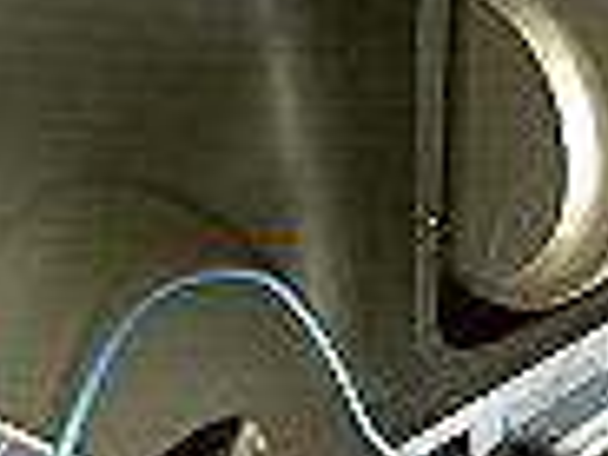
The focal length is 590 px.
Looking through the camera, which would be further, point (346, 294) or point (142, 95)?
point (346, 294)

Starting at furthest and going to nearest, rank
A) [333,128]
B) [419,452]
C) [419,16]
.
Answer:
1. [419,452]
2. [333,128]
3. [419,16]

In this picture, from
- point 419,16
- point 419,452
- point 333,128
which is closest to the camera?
point 419,16

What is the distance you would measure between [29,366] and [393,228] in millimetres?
124

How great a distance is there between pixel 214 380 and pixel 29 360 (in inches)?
2.51

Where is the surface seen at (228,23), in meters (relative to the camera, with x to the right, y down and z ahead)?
(-0.023, -0.063, 0.182)

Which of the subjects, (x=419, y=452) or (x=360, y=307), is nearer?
(x=360, y=307)

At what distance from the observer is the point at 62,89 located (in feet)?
0.55

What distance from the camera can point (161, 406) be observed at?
212mm

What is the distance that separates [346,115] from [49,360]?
0.399 ft

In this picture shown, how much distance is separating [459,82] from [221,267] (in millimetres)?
99

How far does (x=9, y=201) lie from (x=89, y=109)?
1.34 inches

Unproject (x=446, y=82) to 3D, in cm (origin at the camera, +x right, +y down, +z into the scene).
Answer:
(4.4, -4.5, 18.3)

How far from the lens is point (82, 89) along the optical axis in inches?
6.63

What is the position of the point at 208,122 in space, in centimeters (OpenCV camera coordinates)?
(-3.0, -3.4, 18.8)

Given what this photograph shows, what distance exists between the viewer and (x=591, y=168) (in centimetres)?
15.4

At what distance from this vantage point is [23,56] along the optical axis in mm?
159

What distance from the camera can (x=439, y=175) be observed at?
7.58 inches

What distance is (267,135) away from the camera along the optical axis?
0.20m

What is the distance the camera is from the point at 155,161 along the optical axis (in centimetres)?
18.5

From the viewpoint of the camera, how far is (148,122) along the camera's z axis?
7.08 inches

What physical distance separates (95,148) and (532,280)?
139mm
